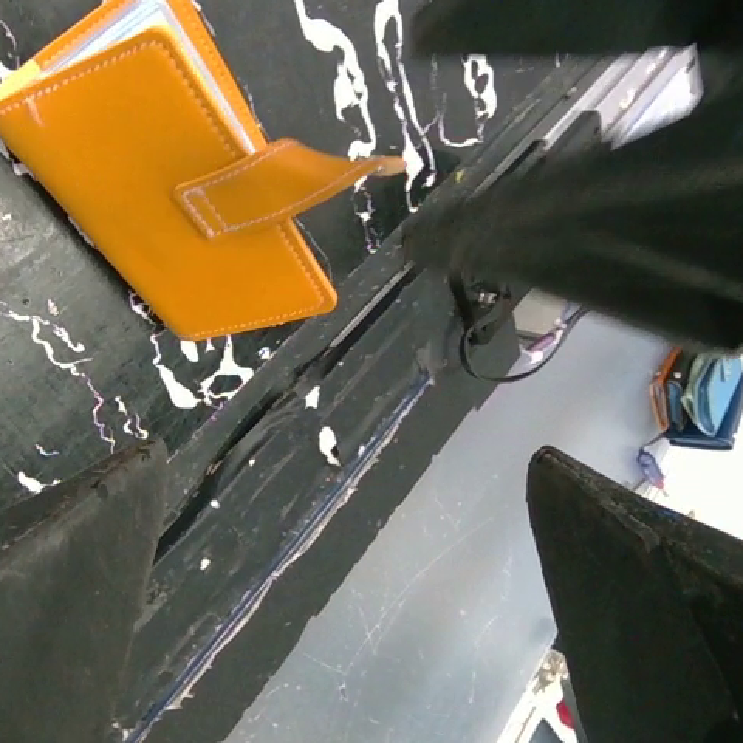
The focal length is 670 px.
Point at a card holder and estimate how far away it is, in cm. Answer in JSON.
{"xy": [123, 116], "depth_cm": 18.5}
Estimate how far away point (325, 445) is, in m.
0.366
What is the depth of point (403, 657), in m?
0.479
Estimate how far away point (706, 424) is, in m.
0.746
